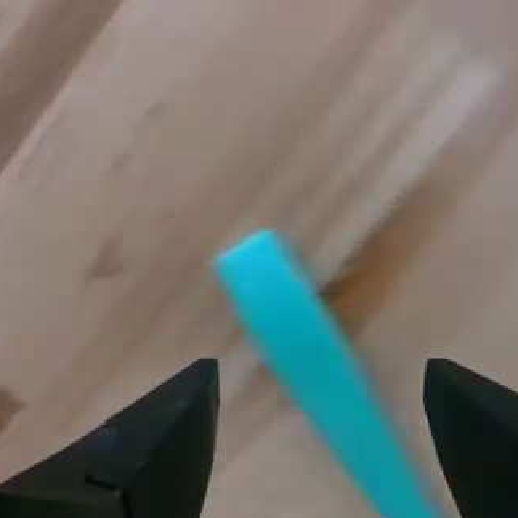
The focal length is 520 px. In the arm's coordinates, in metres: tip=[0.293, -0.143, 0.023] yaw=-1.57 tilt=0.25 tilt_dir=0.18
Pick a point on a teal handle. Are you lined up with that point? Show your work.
Teal handle: at (297, 335)
Spot straight below the gripper: (324, 354)
Gap right in the image ~ -0.008 m
Gap up in the image ~ 0.005 m
Image right, in the arm's axes = (cos(yaw), sin(yaw)) = (cos(-1.57), sin(-1.57)) = (0.001, -1.000)
Image up, in the arm's axes = (-sin(yaw), cos(yaw)) = (1.000, 0.001)
Move = gap right * image right + gap up * image up = -0.008 * (0.001, -1.000) + 0.005 * (1.000, 0.001) = (0.005, 0.008) m
Goal = tip + move = (0.293, -0.143) + (0.005, 0.008) = (0.298, -0.135) m
Distance to move = sqrt(0.005**2 + 0.008**2) = 0.009 m
Lined up (within 0.02 m)? 0.009 < 0.02, so yes
